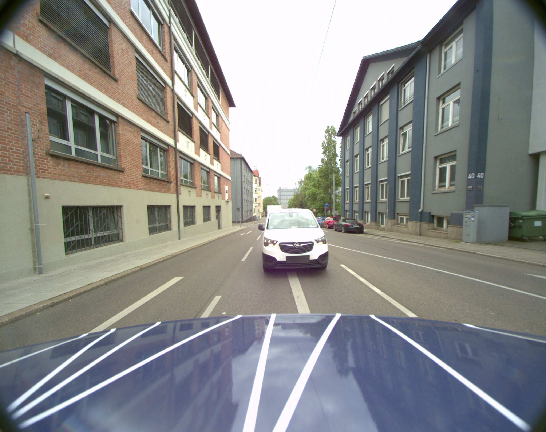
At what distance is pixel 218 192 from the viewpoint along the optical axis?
2282 cm

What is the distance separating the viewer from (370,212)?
70.5 ft

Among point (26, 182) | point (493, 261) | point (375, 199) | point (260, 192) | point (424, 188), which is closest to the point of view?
point (26, 182)

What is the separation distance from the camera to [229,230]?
23.2 m

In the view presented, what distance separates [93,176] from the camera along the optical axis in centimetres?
692

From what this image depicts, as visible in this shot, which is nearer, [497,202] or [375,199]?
[497,202]

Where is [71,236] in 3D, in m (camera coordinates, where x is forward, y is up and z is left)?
(6.15, -0.58, 6.51)

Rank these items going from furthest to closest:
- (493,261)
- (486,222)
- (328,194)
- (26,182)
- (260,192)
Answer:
(260,192) → (328,194) → (486,222) → (493,261) → (26,182)

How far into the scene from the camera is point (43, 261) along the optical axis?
5394mm

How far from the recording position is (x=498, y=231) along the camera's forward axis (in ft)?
30.7

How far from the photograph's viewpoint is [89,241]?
272 inches

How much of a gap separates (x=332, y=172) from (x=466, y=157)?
30750 mm

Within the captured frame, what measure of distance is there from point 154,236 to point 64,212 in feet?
14.9

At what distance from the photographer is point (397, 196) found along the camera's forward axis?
16.3m

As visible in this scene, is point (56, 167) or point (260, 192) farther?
point (260, 192)

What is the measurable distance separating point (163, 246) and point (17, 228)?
20.2 ft

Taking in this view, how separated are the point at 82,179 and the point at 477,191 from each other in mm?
17237

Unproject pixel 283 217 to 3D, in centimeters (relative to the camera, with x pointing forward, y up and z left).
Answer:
(621, 3, -29)

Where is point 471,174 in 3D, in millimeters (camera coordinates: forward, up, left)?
(10023, 2247, -10333)

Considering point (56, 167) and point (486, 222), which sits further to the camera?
point (486, 222)

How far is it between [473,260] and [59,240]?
1426cm

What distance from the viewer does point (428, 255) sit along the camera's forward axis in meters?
8.20

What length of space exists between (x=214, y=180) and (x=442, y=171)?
1985cm
